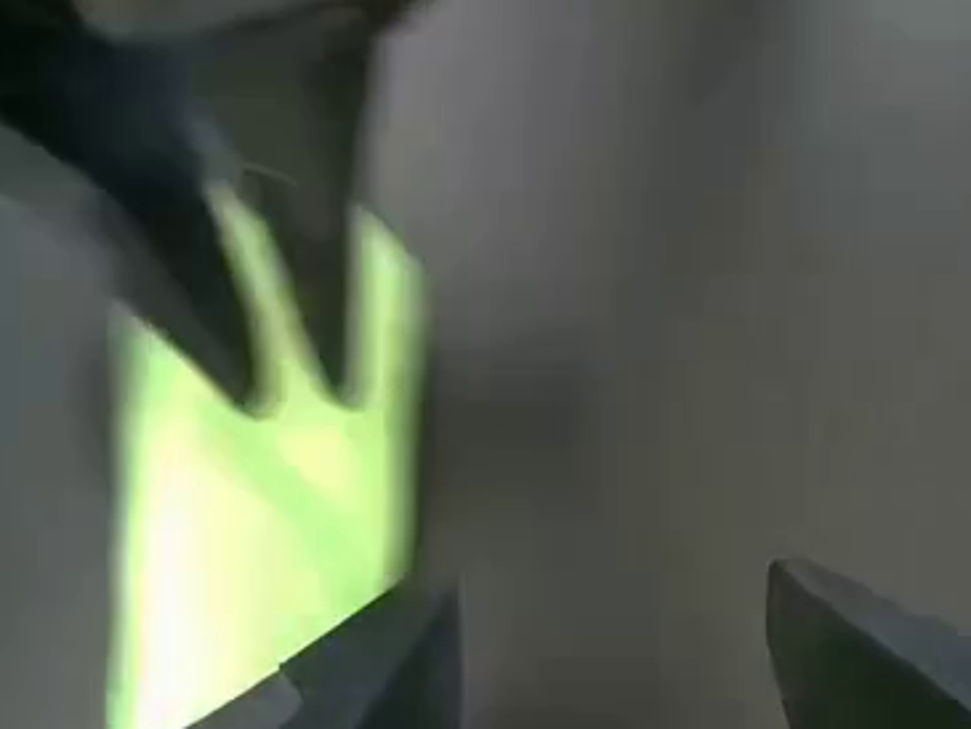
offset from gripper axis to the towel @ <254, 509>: 7.8 cm to the left / 2.4 cm down
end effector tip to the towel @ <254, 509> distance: 12.1 cm
